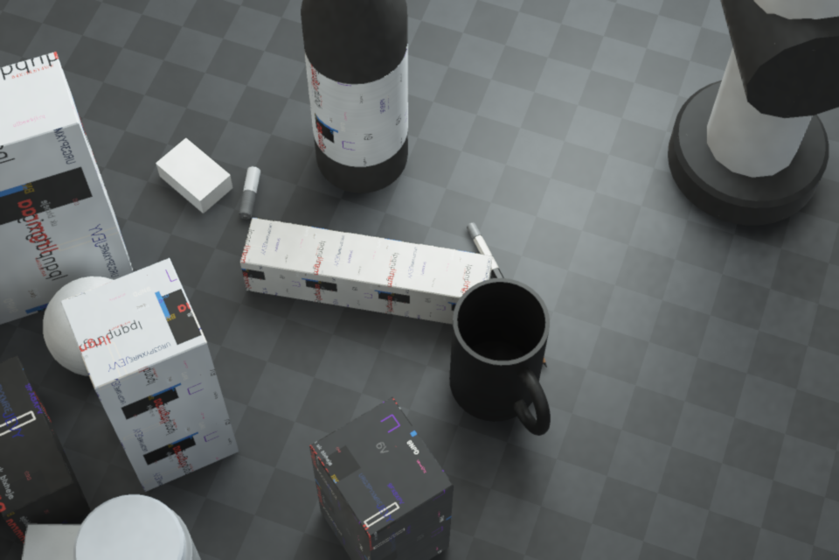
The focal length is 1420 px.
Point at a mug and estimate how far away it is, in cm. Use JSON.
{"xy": [500, 335], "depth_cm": 108.1}
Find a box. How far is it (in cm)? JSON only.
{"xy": [358, 270], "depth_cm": 107.0}
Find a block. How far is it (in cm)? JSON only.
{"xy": [194, 175], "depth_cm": 114.1}
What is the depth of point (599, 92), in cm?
120.5
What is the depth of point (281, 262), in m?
1.07
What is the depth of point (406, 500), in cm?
89.8
